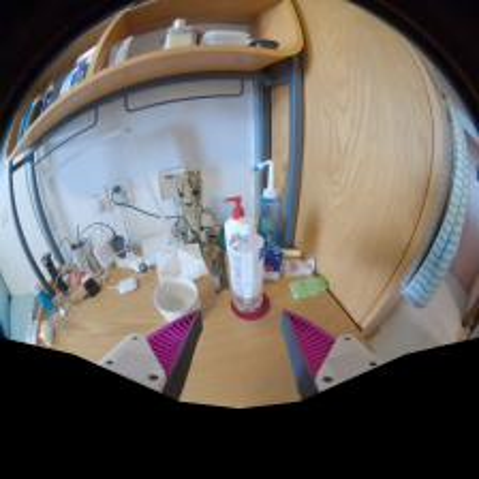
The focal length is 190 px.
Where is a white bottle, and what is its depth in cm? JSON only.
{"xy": [246, 246], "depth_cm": 27.3}
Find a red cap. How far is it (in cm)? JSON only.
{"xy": [238, 212], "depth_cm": 40.9}
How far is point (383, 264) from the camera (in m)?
0.244
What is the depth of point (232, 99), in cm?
44.8
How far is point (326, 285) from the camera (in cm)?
40.8
